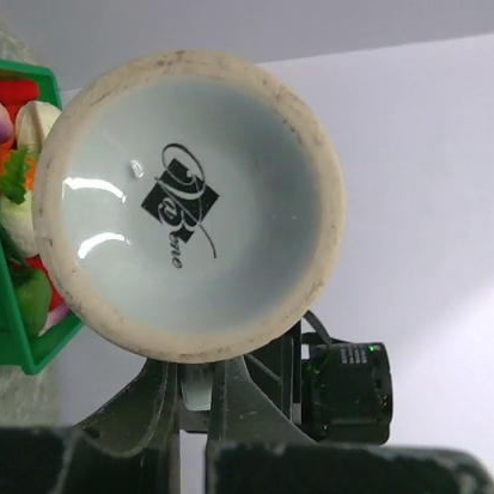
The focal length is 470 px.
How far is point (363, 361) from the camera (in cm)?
31.1
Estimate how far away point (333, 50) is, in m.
0.751
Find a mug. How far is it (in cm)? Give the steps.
Location: (189, 190)
Edges: (34, 206), (345, 206)
Apparent span = 345 - 34 = 311 px
Real span ≈ 6.6 cm
Depth = focal length × real span / apparent span = 470 × 6.6 / 311 = 10.0 cm
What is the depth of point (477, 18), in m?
0.687
